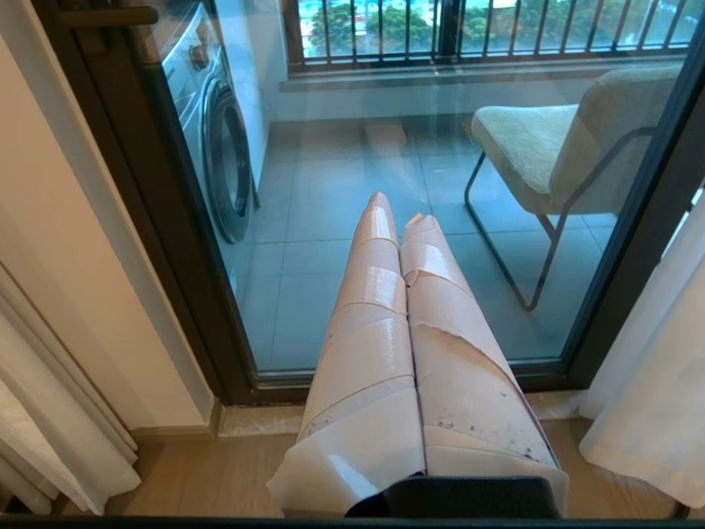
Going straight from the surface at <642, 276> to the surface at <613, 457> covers 45.4 cm.
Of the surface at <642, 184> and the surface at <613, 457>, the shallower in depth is the surface at <642, 184>.
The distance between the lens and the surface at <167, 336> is 104.0 cm.
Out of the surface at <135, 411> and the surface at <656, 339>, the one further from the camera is the surface at <135, 411>.
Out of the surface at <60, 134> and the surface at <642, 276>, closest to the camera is the surface at <60, 134>.
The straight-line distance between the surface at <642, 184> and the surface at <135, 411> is 126.4 cm.
